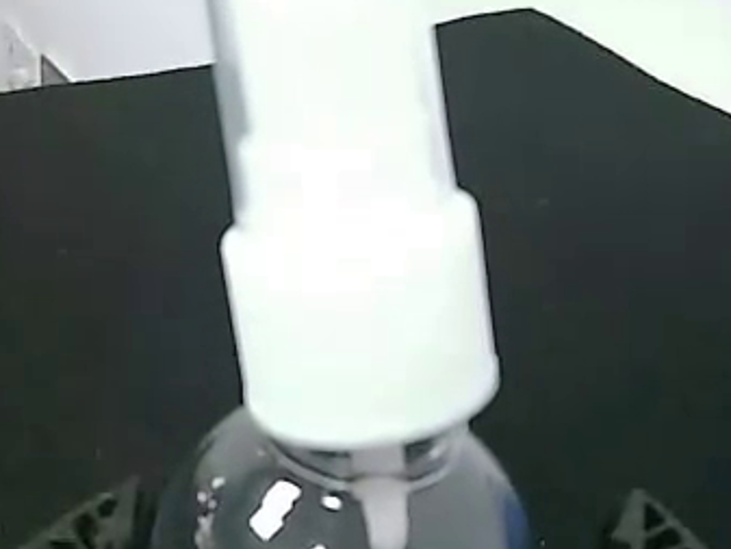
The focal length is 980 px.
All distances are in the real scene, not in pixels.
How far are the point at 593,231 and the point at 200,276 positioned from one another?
131 millimetres

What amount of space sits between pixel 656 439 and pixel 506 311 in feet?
0.198

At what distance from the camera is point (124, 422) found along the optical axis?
0.238 metres

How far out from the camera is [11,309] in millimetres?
273

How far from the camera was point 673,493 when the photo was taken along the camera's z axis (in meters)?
0.235

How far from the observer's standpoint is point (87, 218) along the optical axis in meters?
0.322

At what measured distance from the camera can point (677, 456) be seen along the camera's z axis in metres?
0.246

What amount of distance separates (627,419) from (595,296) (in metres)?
0.056

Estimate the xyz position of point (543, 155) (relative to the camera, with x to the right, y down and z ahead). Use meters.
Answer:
(0.066, -0.044, 0.385)

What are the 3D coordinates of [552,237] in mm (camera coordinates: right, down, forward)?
(60, -12, 331)

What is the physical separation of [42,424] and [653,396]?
0.157m

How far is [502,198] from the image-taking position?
0.352 meters

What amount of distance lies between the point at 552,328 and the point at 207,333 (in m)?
0.098

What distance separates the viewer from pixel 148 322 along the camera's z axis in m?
0.276

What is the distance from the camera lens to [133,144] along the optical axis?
1.213 ft

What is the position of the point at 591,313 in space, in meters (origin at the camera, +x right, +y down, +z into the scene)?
(0.065, 0.012, 0.294)

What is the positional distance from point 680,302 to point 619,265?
0.024 m

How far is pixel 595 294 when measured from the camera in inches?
11.91
